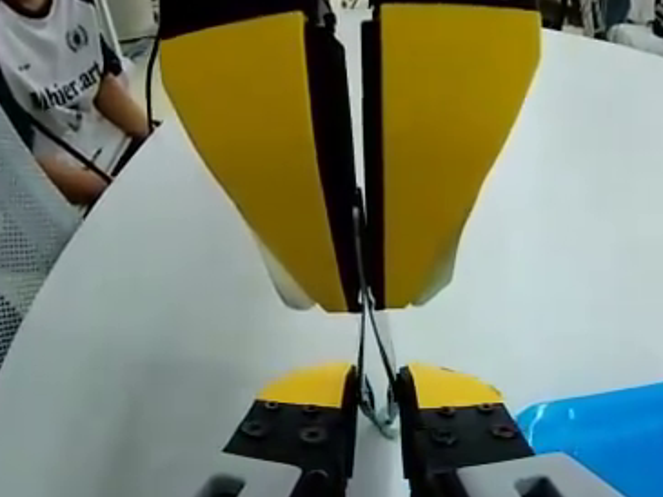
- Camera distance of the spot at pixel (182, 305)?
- approximately 18.9cm
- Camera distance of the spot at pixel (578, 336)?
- approximately 15.6cm
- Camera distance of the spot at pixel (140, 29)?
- approximately 291.7cm
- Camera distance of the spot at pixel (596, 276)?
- approximately 17.6cm
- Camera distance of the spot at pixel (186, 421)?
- approximately 14.9cm
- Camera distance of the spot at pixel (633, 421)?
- approximately 10.3cm
